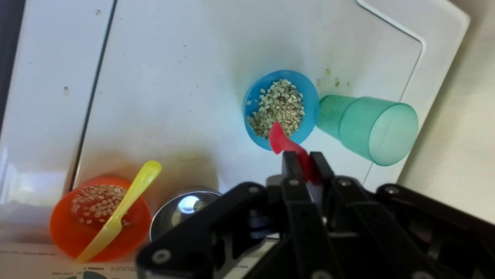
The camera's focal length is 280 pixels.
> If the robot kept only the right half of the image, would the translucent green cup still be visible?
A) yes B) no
A)
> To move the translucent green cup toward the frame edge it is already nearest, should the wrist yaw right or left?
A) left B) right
A)
